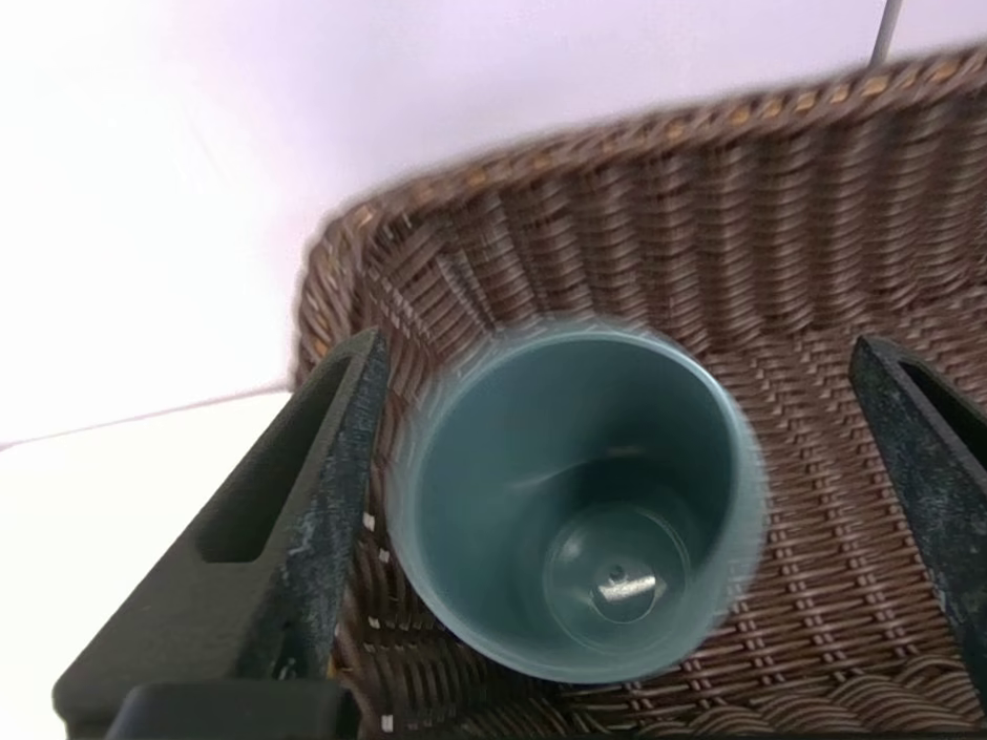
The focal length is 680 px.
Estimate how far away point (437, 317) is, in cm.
22.7
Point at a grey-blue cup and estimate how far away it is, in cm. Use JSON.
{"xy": [568, 587], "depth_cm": 23.4}
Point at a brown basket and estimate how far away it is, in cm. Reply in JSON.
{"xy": [970, 201], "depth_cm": 24.0}
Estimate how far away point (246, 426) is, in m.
0.313
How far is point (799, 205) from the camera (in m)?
0.228
